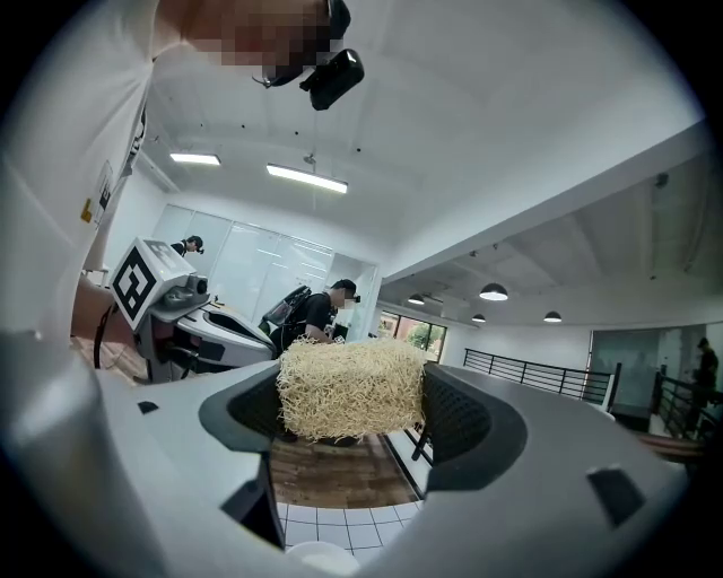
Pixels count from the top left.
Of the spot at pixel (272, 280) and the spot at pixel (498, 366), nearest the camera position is the spot at pixel (272, 280).
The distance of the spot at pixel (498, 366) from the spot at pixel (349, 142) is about 8.19 m.
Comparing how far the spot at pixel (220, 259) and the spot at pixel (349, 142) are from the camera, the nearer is the spot at pixel (349, 142).
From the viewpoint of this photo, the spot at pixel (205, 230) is 2.83 m away.
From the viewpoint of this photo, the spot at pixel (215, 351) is 0.13 m away.
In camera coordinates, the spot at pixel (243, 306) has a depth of 2.90 m.
